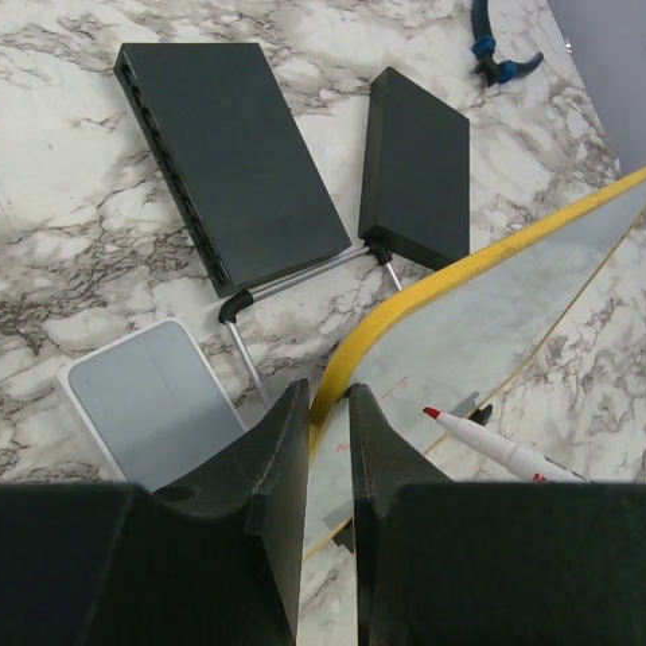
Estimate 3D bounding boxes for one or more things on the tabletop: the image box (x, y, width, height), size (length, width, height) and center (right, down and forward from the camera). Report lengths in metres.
black rectangular box: [116, 43, 234, 253]; [0.159, 0.101, 0.024]; [-0.057, -0.104, 0.353] m

